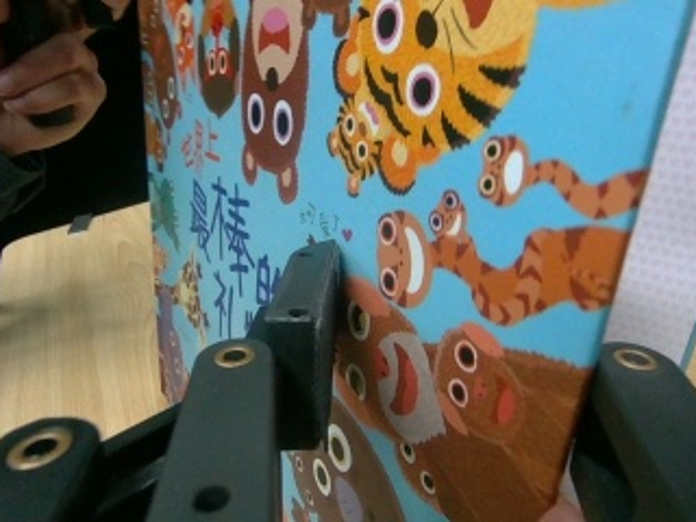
> Depth estimate for the surface at 475,425, please. Answer in a sentence.
The camera is separated from the surface at 475,425 by 7.8 centimeters.
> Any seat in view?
no
> Locate the cover and estimate the distance from the camera (cm).
507,164, 6.6 centimeters
> Work out how far the surface at 307,327 is from the camera's viewpoint. Answer in a sentence.
Seen from the camera, the surface at 307,327 lies at a depth of 7.7 centimeters.
